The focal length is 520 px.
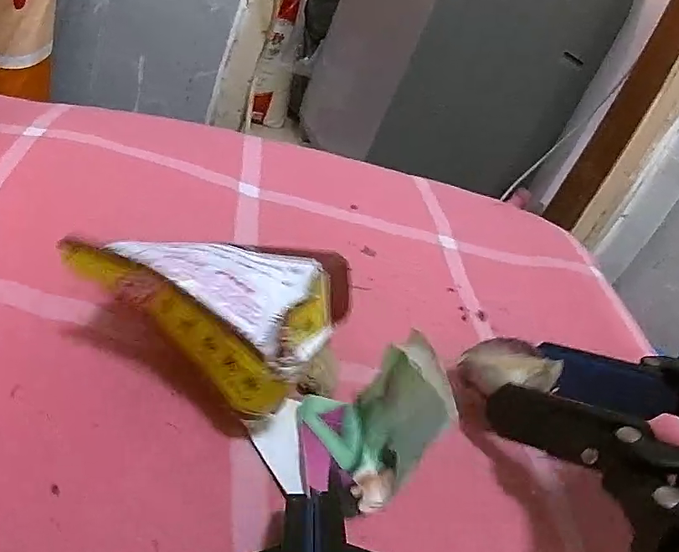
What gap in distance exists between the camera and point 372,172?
0.30m

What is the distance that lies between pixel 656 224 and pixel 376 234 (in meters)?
0.91

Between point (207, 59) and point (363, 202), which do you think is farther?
point (207, 59)

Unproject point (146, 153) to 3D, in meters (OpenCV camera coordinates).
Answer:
(-0.087, -0.060, 0.224)

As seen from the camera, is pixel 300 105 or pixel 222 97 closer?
pixel 222 97

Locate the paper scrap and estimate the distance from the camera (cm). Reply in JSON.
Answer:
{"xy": [390, 415], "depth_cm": 12.7}

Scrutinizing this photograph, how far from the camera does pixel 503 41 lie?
1.01 metres

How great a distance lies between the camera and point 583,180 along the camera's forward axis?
941 mm

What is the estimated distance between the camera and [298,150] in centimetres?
28.9

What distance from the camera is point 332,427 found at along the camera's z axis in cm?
13.8

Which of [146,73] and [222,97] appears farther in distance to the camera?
[222,97]

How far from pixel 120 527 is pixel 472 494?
0.337ft

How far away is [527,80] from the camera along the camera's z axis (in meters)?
1.09

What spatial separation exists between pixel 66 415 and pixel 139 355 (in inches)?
1.19

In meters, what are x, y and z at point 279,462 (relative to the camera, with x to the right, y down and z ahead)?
(-0.016, 0.049, 0.128)

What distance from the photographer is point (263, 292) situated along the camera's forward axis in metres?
0.13

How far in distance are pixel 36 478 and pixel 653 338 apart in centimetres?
104.5

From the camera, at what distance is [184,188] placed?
21.5 cm
